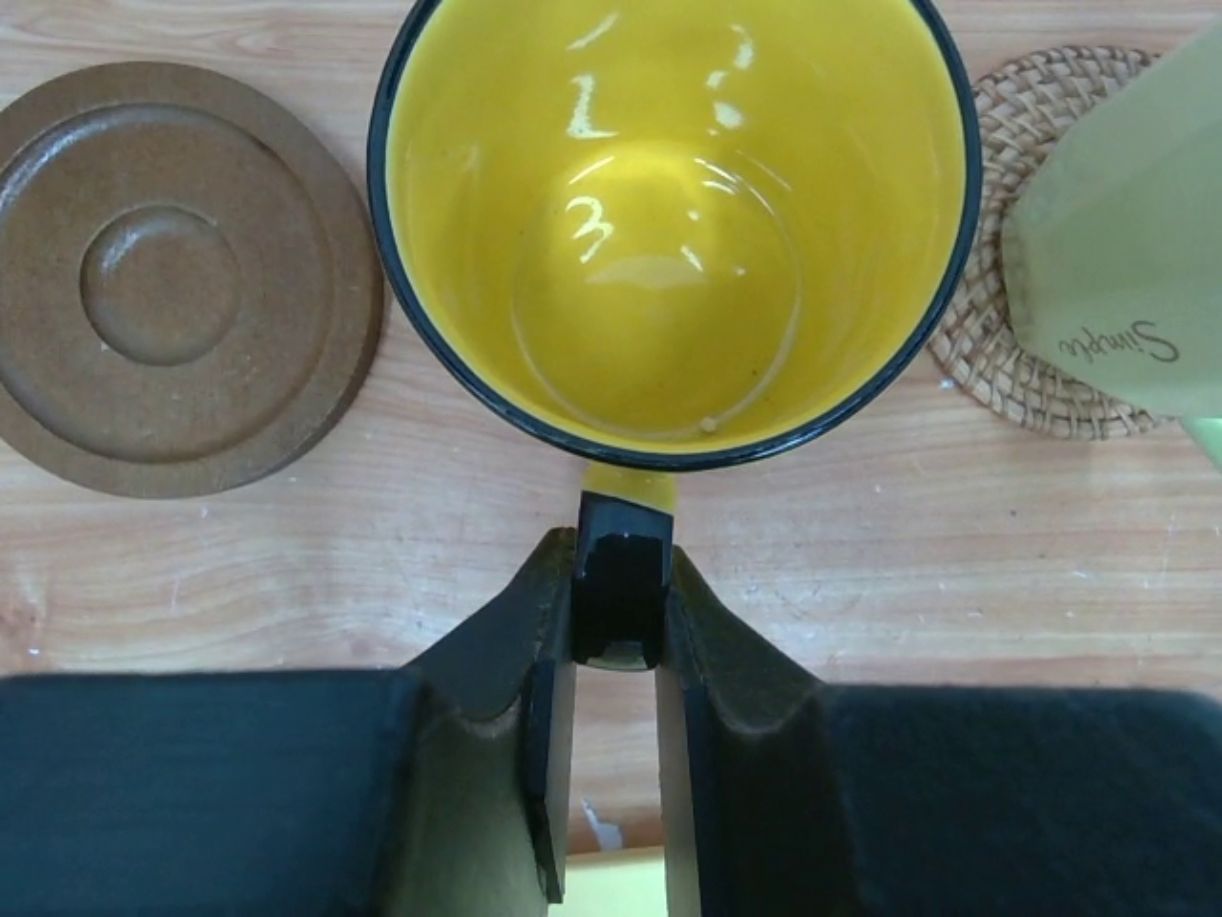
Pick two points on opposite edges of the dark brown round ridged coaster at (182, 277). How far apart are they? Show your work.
Real size: about 10.7 cm
Edges: (191, 67), (191, 493)
Size in pixels = 493 - 67 = 426 px
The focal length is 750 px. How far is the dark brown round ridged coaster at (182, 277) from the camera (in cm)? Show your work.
Distance = focal length * real size / size in pixels = 750 * 10.7 / 426 = 18.8 cm
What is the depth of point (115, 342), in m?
0.19
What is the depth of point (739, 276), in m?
0.18
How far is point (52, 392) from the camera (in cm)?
18.7
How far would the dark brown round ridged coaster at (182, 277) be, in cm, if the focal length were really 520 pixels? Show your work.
Distance = focal length * real size / size in pixels = 520 * 10.7 / 426 = 13.1 cm
